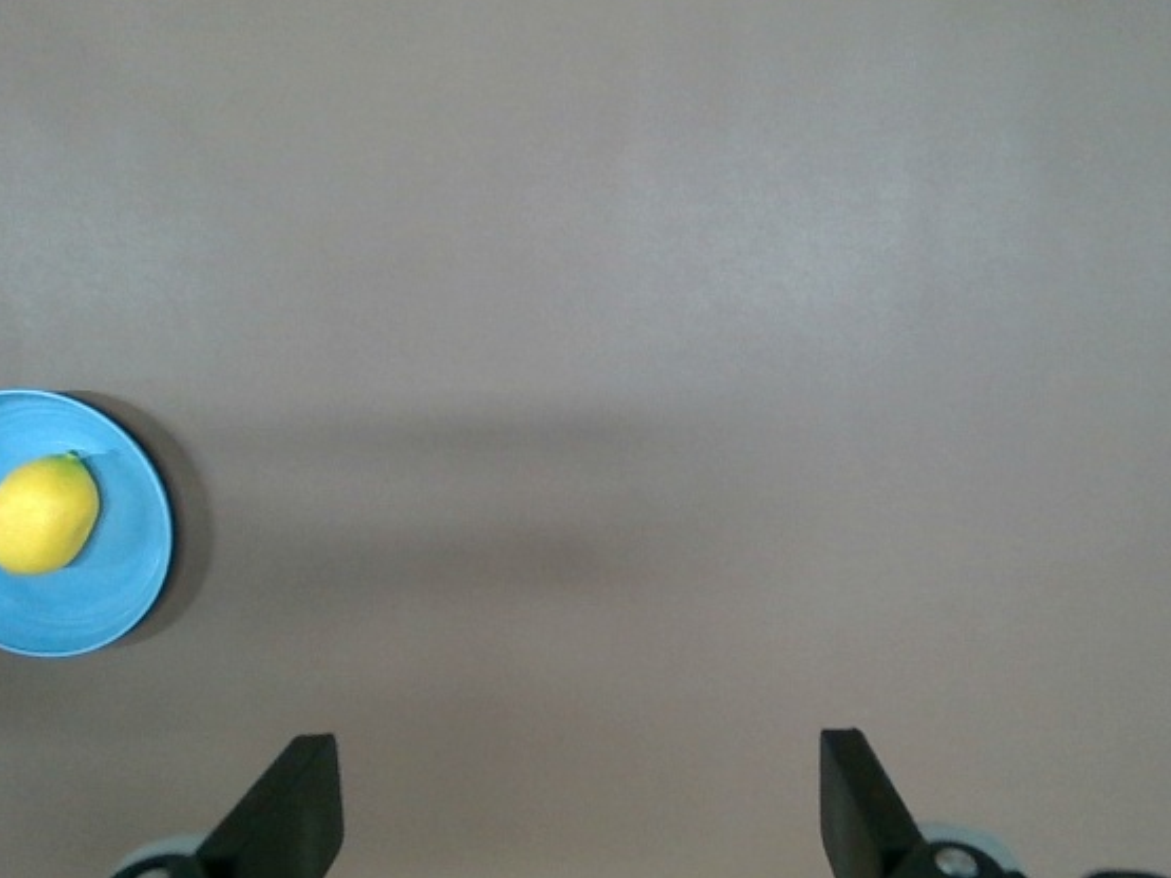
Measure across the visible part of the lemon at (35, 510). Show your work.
True span ≈ 6.8 cm
Opposite edges: (4, 479), (78, 553)
Apparent span = √((78 − 4)² + (553 − 479)²) = 105 px
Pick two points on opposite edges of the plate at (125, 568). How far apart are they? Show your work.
True span ≈ 19.5 cm
Opposite edges: (65, 395), (65, 657)
Apparent span = 657 − 395 = 262 px
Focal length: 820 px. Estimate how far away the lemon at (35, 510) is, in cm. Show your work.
Distance = focal length × true span ÷ apparent span = 820 × 6.8 ÷ 105 = 53.1 cm
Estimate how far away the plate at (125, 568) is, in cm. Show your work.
Distance = focal length × true span ÷ apparent span = 820 × 19.5 ÷ 262 = 61.0 cm
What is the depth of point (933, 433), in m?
0.578
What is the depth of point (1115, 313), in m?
0.562
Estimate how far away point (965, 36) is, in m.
0.539
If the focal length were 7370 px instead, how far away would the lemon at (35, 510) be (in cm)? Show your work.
Distance = focal length × true span ÷ apparent span = 7370 × 6.8 ÷ 105 = 477.3 cm
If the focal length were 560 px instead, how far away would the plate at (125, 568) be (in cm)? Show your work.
Distance = focal length × true span ÷ apparent span = 560 × 19.5 ÷ 262 = 41.7 cm
